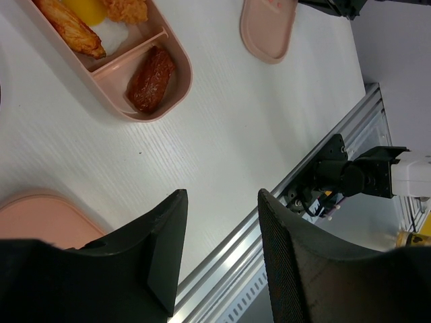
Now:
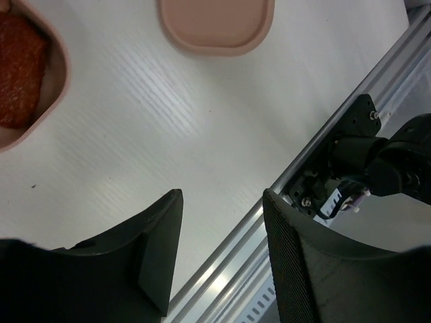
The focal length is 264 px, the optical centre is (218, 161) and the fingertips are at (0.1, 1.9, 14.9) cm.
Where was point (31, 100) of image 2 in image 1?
[160, 97]
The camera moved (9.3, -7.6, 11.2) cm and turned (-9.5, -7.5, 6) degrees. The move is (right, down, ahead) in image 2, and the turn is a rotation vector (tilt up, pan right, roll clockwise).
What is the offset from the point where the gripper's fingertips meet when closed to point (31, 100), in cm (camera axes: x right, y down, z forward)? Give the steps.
In image 1: (160, 97)
Lens distortion: small
With the camera's turn undone = (160, 97) rotated by (9.5, 7.5, -6) degrees = (184, 55)
Parallax in x = 184 - 31 = 153 px
Pixels from centre = 184 - 218 = -34 px
Depth = (focal length * move right - pixels from centre * move ahead) / parallax = (264 * 9.3 - (-34) * 11.2) / 153 = (2455.2 - (-380.8)) / 153 = 2836 / 153 = 18.5 cm
Right of the camera ~ -13.3 cm
Down from the camera ~ -4.4 cm
Offset = (right, down, depth) - fingertips = (-13.3, -4.4, 18.5) - (0.1, 1.9, 14.9) = (-13.4, -6.3, 3.6) cm
Would closing now pinch that exact spot? no
